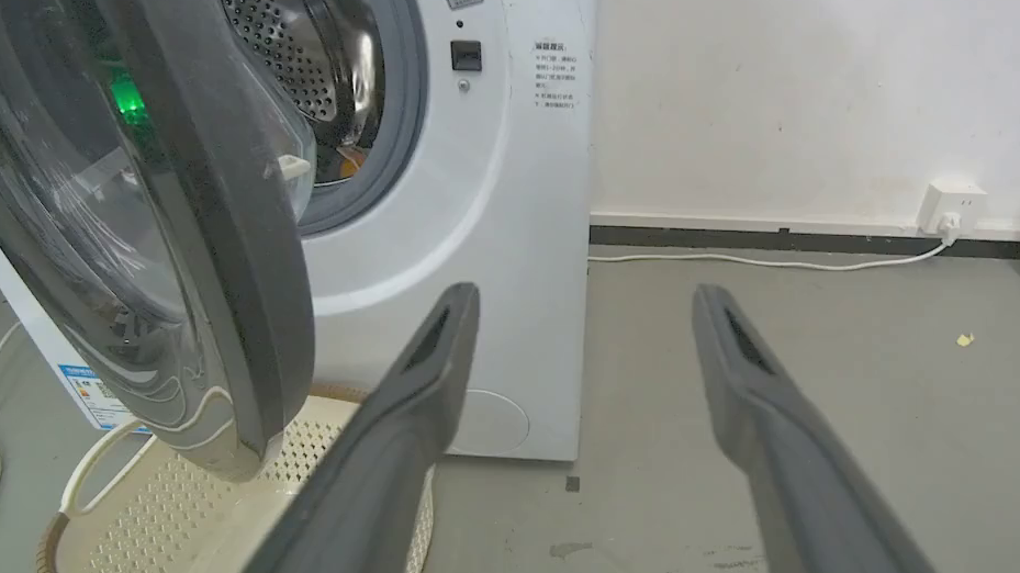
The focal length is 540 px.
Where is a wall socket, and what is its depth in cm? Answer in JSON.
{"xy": [951, 194], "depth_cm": 97.0}
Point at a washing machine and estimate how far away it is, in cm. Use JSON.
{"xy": [376, 165], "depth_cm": 44.9}
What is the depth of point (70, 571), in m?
0.411
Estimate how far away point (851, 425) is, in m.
0.715
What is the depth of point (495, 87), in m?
0.409
